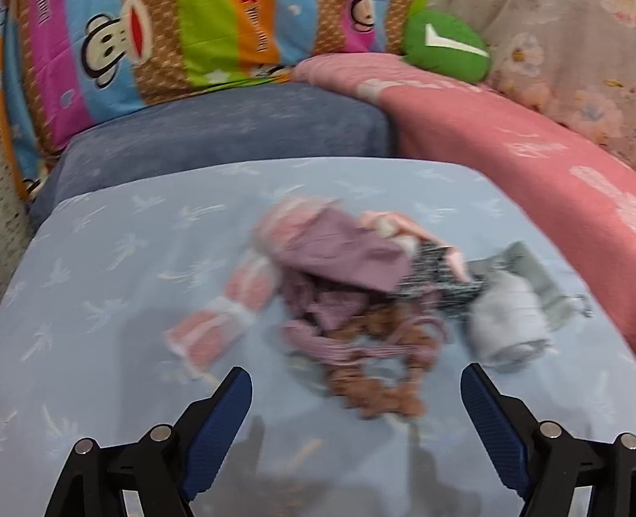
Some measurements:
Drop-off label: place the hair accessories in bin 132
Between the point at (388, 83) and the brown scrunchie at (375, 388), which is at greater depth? point at (388, 83)
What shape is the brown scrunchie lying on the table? It is a ring with a bumpy, ruffled edge.
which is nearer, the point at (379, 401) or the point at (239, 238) point at (379, 401)
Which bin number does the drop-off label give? Bin 132
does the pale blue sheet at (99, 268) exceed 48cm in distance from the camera no
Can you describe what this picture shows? A gripper with two dark jaws faces a small pile of hair accessories and fabric items on a table with a pale blue cover, with sofa seating behind it.
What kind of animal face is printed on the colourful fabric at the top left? A cartoon monkey face
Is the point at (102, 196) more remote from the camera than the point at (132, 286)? yes
